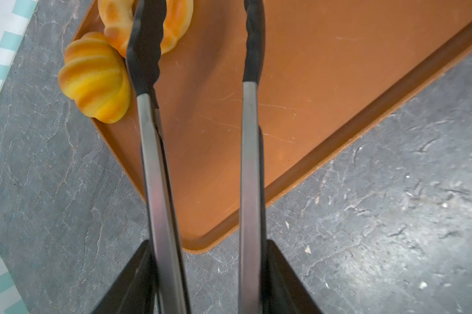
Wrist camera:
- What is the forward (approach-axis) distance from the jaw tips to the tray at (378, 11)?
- Still 10.9 cm.
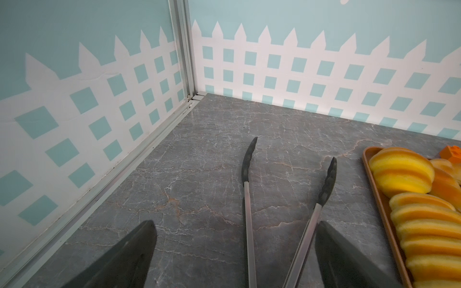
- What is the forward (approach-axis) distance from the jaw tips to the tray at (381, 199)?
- Still 10.3 cm.
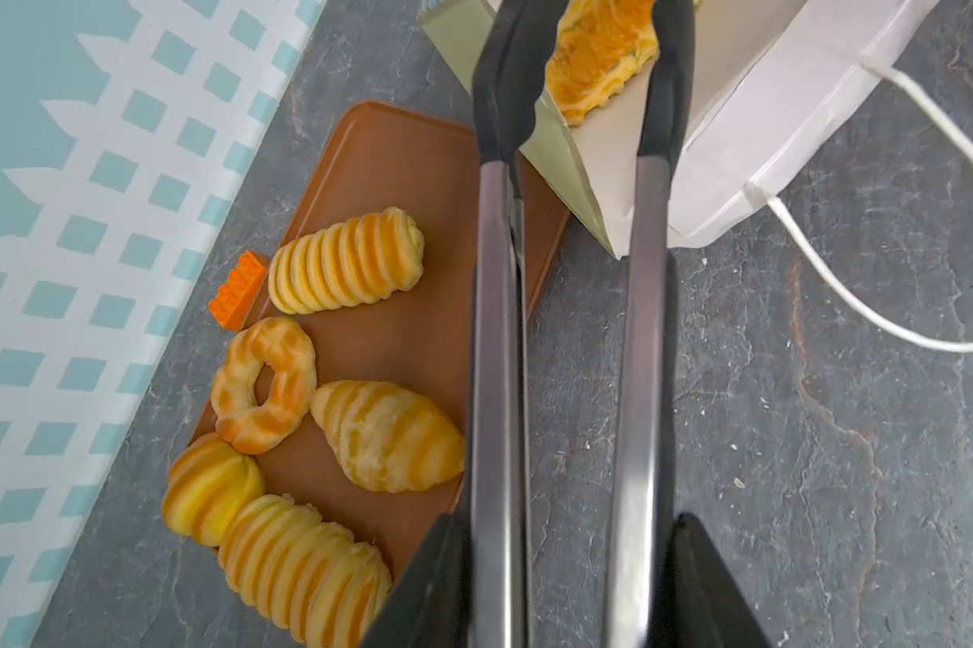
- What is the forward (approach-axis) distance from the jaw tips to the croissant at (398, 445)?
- Still 20.5 cm.
